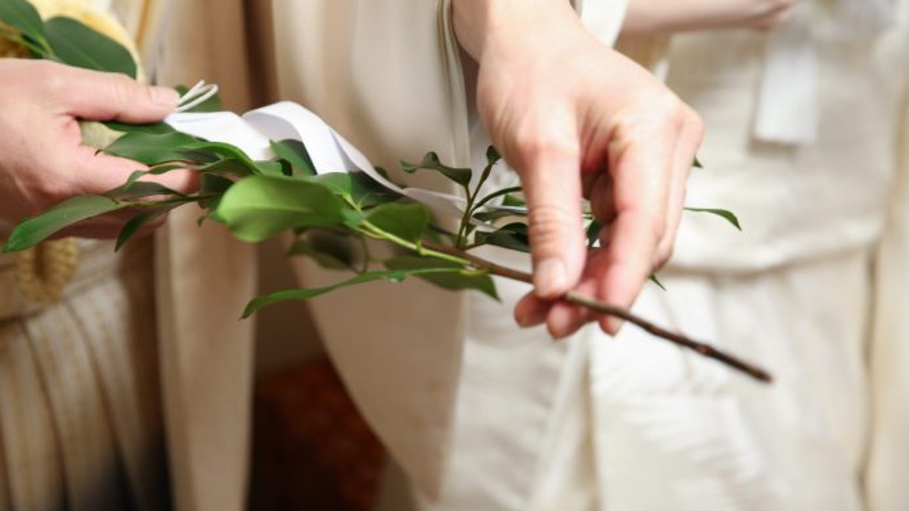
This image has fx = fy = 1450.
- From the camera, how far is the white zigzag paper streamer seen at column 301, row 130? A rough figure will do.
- 751 millimeters.
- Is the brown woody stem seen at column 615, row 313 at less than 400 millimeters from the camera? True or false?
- False.
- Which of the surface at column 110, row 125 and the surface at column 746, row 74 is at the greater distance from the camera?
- The surface at column 746, row 74.
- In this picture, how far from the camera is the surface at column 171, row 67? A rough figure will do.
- 989 millimeters.
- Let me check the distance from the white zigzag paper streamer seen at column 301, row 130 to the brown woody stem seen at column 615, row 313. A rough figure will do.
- 207 millimeters.
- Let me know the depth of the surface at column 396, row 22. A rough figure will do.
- 819 millimeters.
